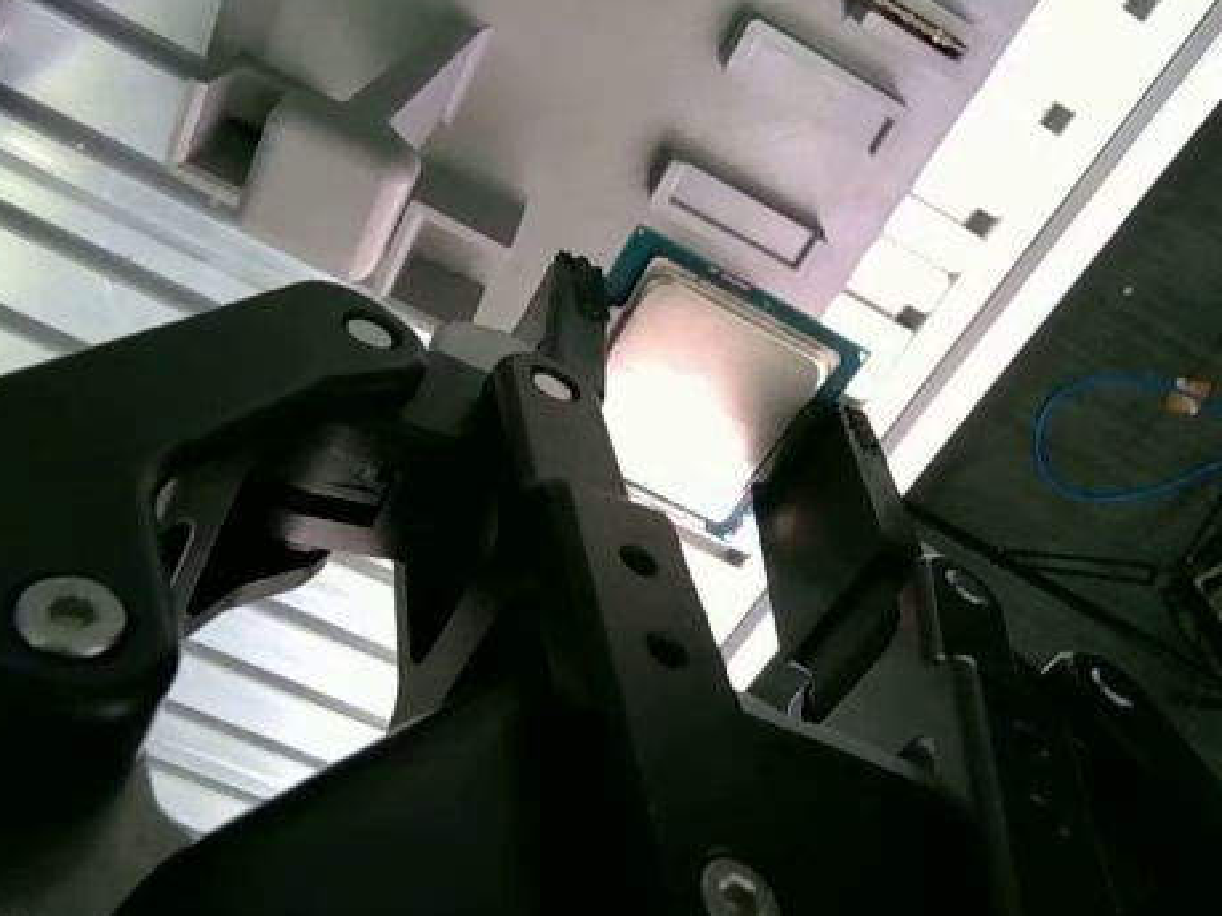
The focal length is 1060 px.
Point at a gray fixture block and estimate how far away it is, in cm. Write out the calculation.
Position in the image: (770, 62)
Edge pixels: (733, 40), (890, 131)
Apparent span = √((890 - 733)² + (131 - 40)²) = 181 px
Real span ≈ 5.6 cm
Depth = focal length × real span / apparent span = 1060 × 5.6 / 181 = 32.8 cm
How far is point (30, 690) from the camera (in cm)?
6.0
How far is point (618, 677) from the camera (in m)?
0.075
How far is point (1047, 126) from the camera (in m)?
0.339
